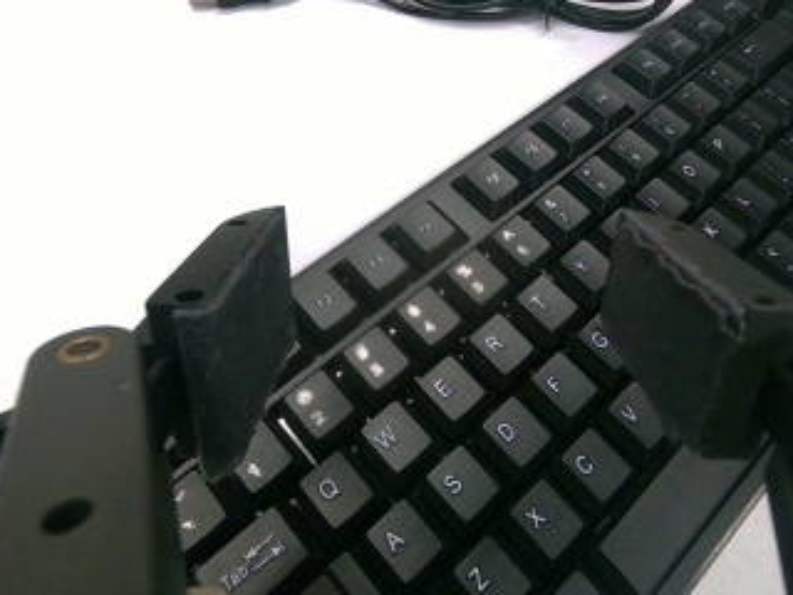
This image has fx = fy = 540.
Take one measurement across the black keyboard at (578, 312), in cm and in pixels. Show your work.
Real size ≈ 12.8 cm
Edge pixels: (471, 156), (728, 530)
Apparent size = √((728 − 471)² + (530 − 156)²) = 454 px
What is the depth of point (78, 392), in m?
0.067
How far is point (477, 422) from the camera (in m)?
0.139
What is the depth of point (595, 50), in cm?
23.7
